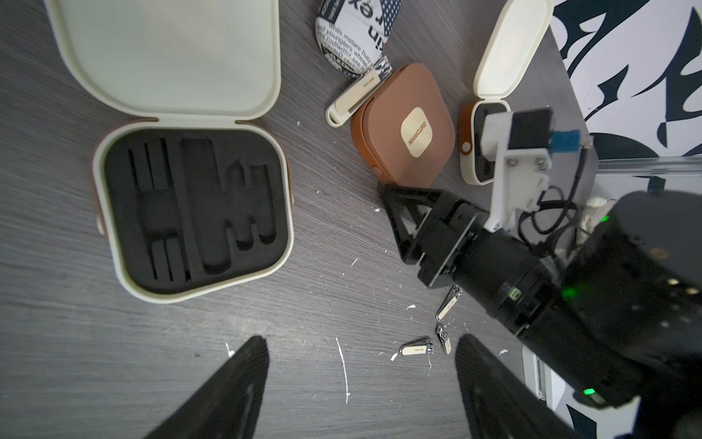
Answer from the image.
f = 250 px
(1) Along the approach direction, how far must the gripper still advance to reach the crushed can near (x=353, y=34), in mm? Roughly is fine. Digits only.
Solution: 173
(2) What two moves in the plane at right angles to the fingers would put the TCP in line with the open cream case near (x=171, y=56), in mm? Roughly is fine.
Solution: 108 left, 99 up
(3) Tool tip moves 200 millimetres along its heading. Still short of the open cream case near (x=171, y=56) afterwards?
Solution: No
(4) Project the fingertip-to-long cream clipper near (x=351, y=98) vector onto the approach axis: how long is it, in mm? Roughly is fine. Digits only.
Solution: 183
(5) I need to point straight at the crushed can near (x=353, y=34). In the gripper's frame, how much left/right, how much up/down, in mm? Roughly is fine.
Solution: 2 left, 118 up
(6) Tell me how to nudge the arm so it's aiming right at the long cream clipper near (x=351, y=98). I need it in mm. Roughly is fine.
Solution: 4 left, 73 up
